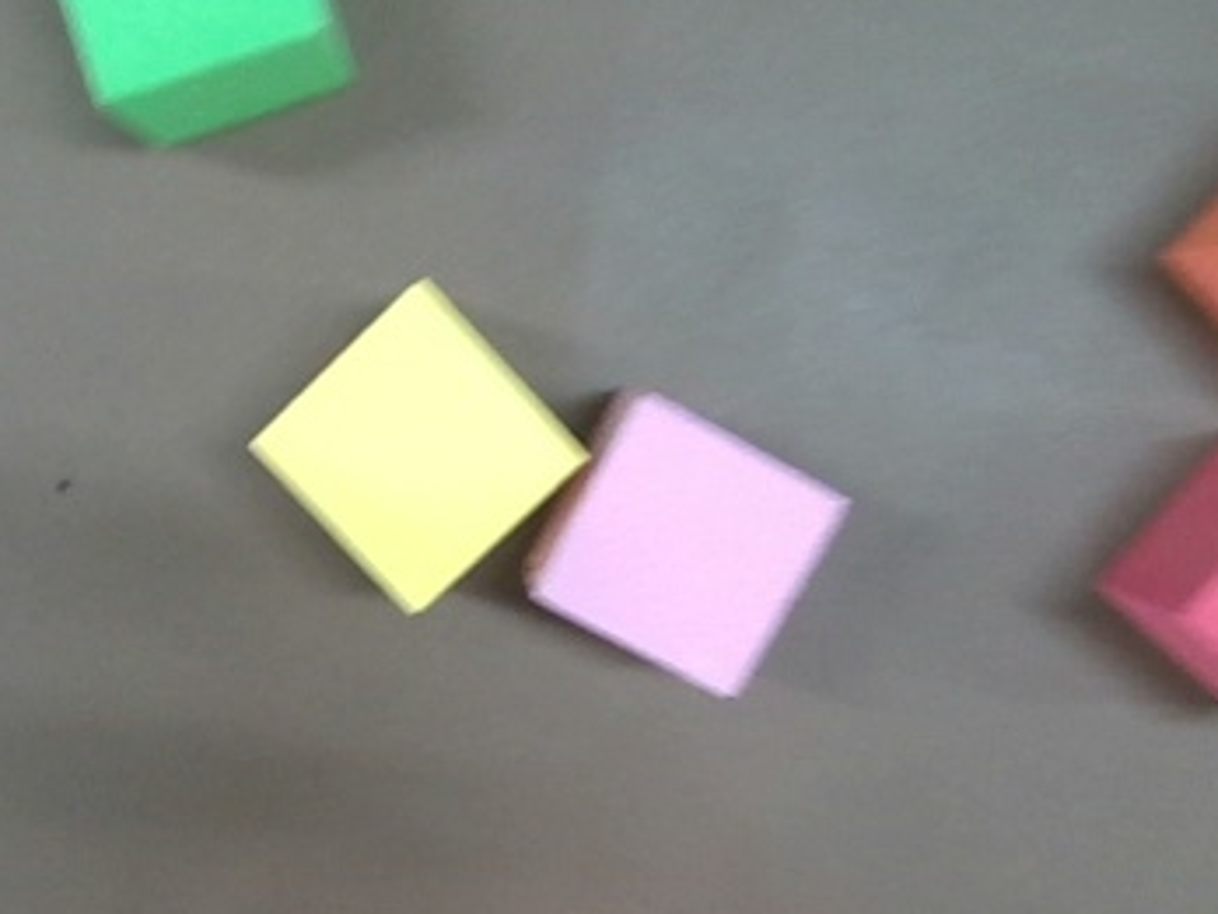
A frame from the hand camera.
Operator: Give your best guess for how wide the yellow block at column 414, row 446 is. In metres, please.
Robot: 0.062 metres.
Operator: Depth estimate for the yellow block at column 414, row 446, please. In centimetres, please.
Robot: 34.7 centimetres.
